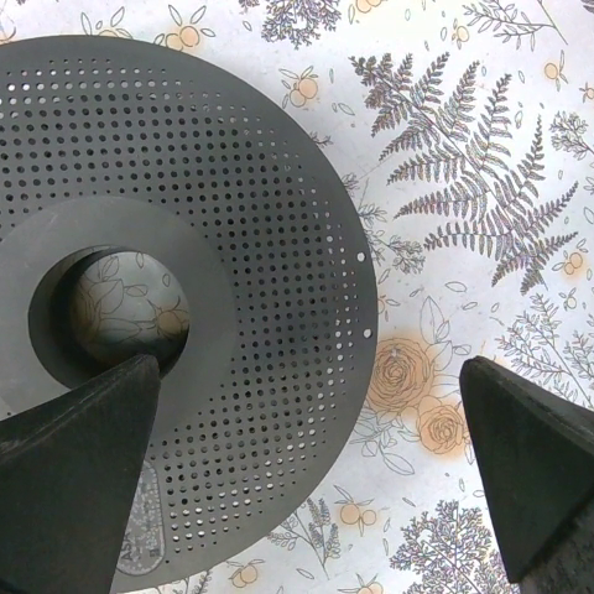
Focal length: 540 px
**For the black perforated disc spool at <68, 147>, what's the left/right correction for the gripper, in cm?**
Left: 8.3cm.

**In the approach direction, what's the distance between the fingertips and the black perforated disc spool at <68, 147>, in cm?**
7.7cm.

